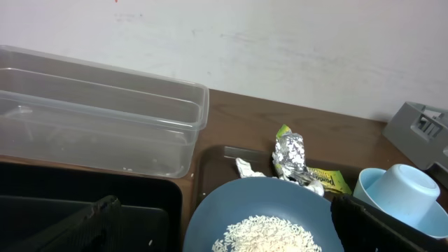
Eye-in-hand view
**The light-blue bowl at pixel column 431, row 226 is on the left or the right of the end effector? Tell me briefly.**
From what I can see, right.

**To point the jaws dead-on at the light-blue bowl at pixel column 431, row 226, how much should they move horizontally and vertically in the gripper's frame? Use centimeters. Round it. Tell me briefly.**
Go 28 cm to the right and 18 cm down.

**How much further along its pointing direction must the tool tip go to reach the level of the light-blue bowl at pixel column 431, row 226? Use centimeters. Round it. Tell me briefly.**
Something like 14 cm.

